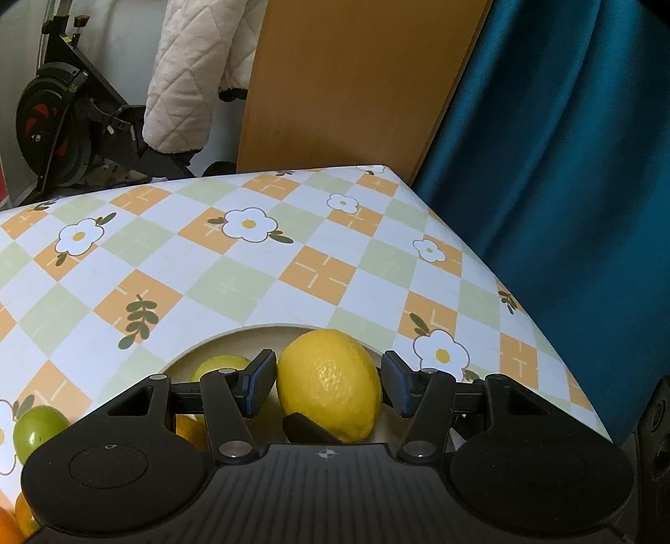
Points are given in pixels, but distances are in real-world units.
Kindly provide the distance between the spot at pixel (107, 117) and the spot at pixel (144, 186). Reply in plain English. approx 48.3 centimetres
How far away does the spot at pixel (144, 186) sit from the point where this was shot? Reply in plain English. Approximately 31.0 centimetres.
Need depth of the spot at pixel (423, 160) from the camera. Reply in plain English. Close to 50.0 centimetres.
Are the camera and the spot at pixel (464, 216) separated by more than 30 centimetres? yes
